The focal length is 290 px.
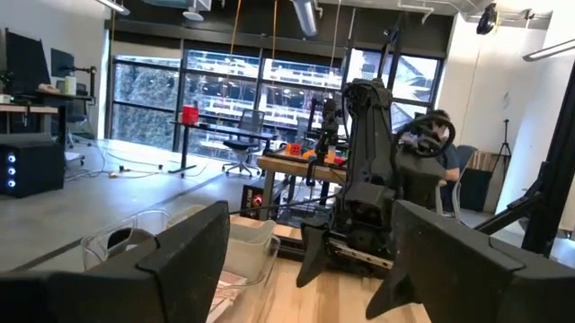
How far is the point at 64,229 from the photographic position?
2291 millimetres

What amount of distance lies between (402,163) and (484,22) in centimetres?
446.9

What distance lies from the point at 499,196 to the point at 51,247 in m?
4.98

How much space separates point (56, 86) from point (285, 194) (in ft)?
10.85

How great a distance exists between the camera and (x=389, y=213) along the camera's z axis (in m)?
0.34

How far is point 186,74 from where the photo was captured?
15.760 feet

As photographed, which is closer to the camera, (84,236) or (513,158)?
(84,236)

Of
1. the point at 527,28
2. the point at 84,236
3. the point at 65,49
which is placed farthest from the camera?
the point at 65,49

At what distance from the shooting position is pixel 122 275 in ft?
0.18

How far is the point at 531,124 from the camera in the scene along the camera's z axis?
11.522ft

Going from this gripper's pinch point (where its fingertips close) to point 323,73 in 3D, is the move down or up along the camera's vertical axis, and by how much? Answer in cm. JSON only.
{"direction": "up", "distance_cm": 139.9}

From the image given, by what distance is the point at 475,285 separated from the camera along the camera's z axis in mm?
66

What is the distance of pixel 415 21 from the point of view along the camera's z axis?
161.45 inches

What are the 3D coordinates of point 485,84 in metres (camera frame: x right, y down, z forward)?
(2.637, -1.069, 3.870)

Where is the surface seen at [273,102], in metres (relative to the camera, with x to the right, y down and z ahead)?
(-0.250, -0.974, 4.610)

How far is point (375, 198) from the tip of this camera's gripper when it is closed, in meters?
0.24

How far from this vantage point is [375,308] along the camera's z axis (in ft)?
0.93

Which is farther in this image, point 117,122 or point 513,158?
point 117,122

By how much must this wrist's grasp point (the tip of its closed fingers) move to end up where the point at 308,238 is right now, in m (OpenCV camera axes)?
(0.015, 0.077, 0.269)

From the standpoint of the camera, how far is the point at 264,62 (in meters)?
4.54

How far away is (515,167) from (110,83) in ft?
20.80

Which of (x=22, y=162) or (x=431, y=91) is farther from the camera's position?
(x=431, y=91)

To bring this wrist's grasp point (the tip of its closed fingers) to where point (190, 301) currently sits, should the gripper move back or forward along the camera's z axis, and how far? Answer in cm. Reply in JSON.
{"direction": "back", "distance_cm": 3.7}

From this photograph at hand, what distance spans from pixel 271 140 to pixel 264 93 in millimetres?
756

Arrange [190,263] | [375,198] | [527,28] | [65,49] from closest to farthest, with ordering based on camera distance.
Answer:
[190,263] → [375,198] → [527,28] → [65,49]

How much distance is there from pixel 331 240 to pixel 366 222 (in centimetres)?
5.4

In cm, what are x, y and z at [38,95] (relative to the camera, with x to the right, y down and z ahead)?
(-293.2, -80.3, 335.8)
